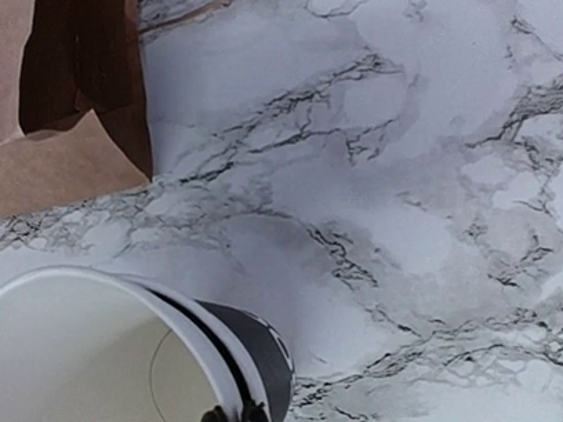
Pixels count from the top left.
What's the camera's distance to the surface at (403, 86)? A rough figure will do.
24 centimetres from the camera.
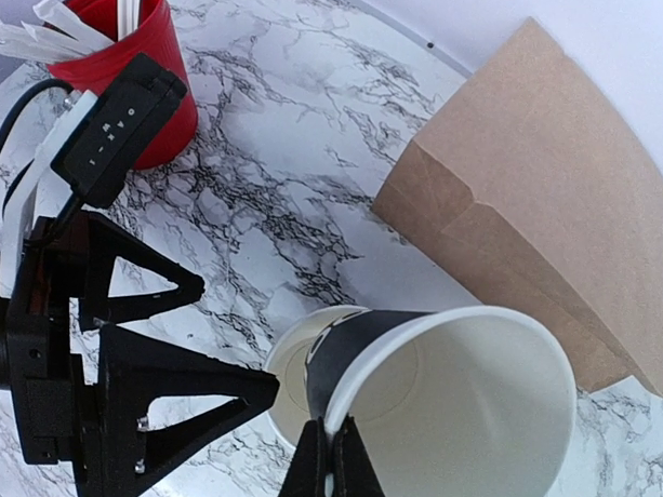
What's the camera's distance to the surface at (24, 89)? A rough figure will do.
33 centimetres from the camera.
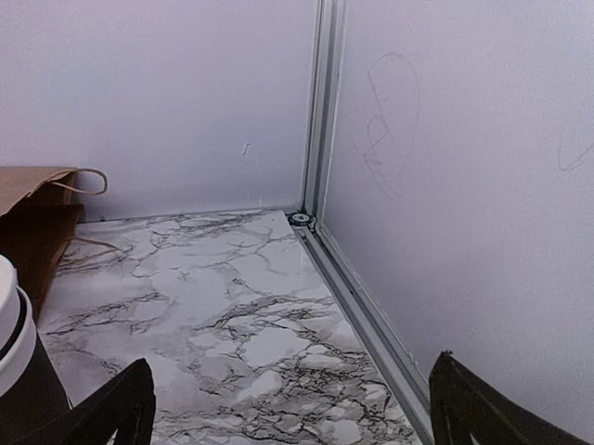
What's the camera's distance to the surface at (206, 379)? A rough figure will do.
22 centimetres from the camera.
